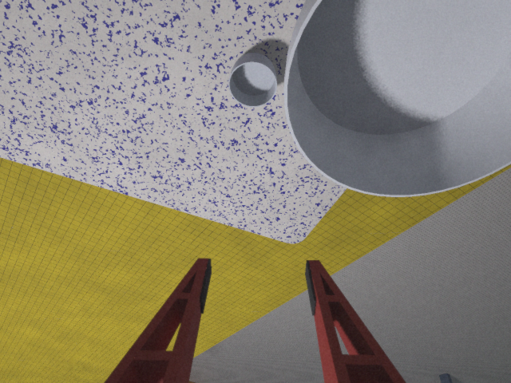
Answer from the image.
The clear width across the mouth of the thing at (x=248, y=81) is 3.8 centimeters.
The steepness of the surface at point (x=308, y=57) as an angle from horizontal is 0 deg.
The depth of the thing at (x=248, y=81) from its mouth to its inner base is 1.7 centimeters.
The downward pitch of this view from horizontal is 46 deg.
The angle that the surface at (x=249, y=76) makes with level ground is 0 deg.
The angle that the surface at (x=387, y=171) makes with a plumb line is 6 deg.
